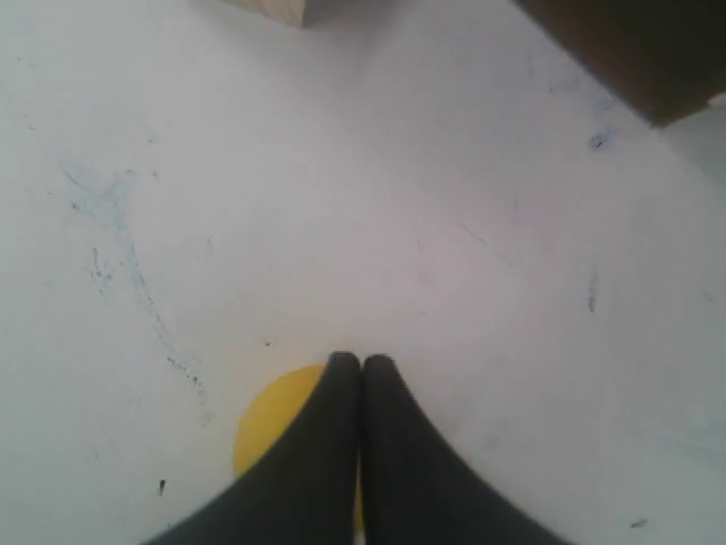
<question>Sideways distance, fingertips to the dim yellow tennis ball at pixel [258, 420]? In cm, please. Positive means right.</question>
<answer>-3.9</answer>
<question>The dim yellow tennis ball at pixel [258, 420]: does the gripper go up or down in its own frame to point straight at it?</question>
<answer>down</answer>
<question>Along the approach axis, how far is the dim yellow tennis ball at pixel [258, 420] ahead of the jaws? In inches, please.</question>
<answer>3.2</answer>
